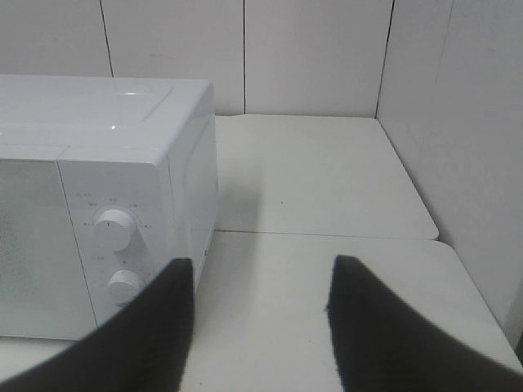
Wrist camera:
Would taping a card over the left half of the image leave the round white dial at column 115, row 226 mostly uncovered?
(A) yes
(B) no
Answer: B
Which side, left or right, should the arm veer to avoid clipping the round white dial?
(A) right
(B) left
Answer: A
